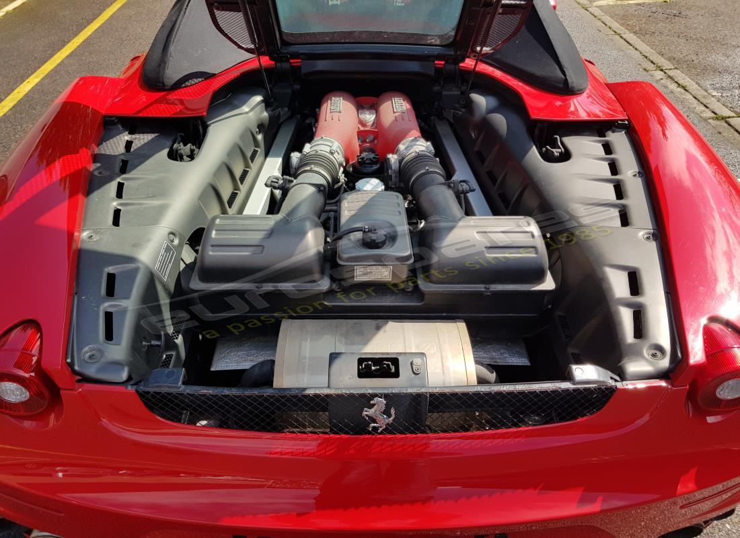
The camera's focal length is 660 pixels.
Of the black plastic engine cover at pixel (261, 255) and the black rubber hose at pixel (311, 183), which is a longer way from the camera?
the black rubber hose

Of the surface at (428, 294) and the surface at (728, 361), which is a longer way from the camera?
the surface at (428, 294)

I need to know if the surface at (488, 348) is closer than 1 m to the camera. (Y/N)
N

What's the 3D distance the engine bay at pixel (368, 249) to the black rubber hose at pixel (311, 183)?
0.4 m

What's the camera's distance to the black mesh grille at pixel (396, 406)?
1.3 m

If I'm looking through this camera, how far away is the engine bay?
1.4 m

